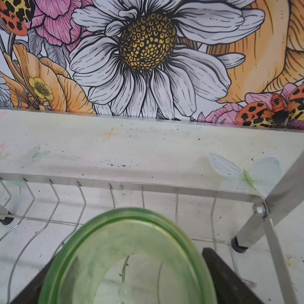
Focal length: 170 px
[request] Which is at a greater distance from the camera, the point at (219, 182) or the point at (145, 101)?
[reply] point at (145, 101)
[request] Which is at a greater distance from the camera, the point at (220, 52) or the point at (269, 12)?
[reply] point at (220, 52)
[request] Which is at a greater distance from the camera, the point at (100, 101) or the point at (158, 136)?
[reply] point at (100, 101)
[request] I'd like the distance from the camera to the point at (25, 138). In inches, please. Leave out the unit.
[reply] 14
